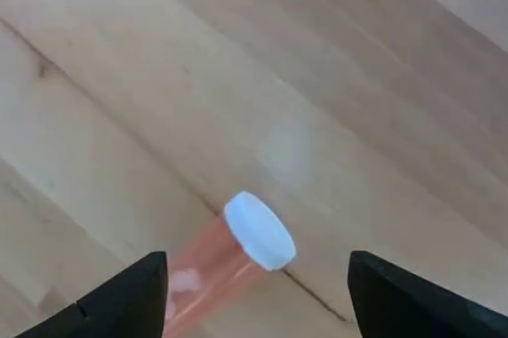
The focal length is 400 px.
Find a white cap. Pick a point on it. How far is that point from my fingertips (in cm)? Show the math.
Where the fingertips would meet: at (269, 271), depth ≈ 10.9 cm
White cap: at (258, 230), depth ≈ 12.7 cm
Forward = object depth - fingertip depth = 12.7 - 10.9 = 1.8 cm
Right of the fingertips ≈ -0.2 cm
Down from the fingertips ≈ -1.0 cm
Straight-line distance = √(forward² + right² + down²) = √(1.8² + (-0.2)² + (-1.0)²) = 2.1 cm
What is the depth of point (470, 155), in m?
0.12
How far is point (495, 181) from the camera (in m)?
0.12
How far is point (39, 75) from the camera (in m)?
0.15
